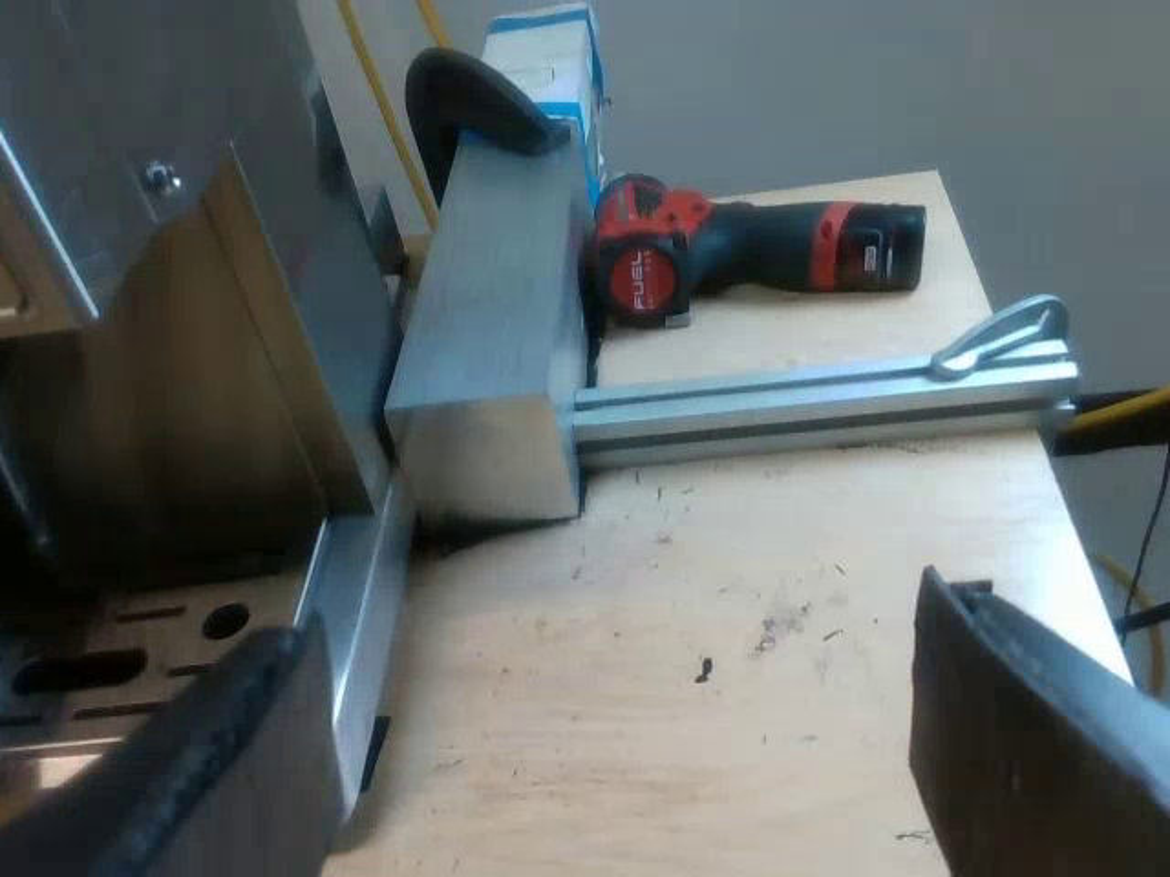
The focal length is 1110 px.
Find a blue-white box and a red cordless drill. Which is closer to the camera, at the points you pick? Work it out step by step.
Blue-white box: at (549, 55), depth ≈ 77.7 cm
Red cordless drill: at (750, 256), depth ≈ 65.9 cm
Compare the depths: 65.9 < 77.7
Answer: red cordless drill
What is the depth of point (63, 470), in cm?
48.2
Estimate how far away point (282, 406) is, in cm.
45.5
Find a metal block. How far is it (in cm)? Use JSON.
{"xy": [485, 346], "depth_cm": 53.1}
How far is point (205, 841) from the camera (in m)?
0.078
